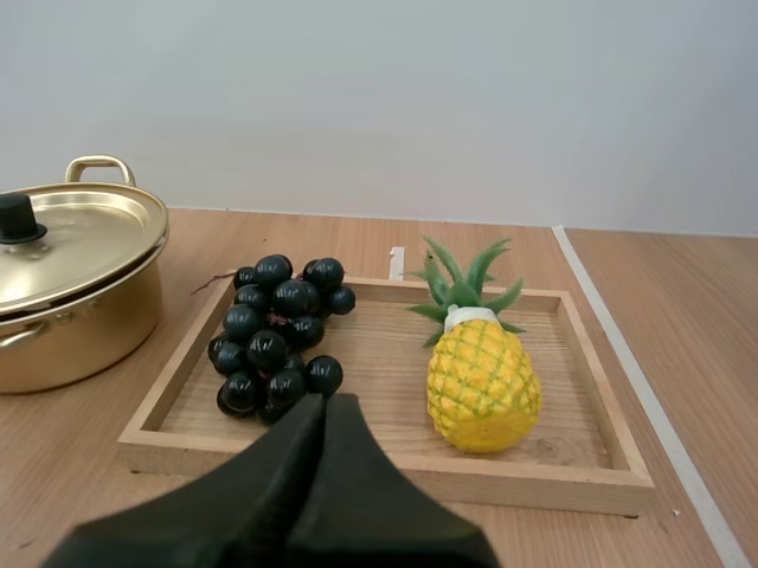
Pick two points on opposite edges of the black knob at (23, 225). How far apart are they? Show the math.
Physical size ≈ 3.0 cm
Edge pixels: (23, 193), (23, 243)
Size in pixels = 243 - 193 = 50 px
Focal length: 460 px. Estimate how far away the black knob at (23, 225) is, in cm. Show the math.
Depth = focal length * physical size / size in pixels = 460 * 3.0 / 50 = 27.6 cm
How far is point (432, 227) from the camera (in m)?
0.476
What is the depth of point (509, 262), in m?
0.422
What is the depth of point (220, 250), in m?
0.430
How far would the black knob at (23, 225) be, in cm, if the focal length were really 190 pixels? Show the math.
Depth = focal length * physical size / size in pixels = 190 * 3.0 / 50 = 11.4 cm
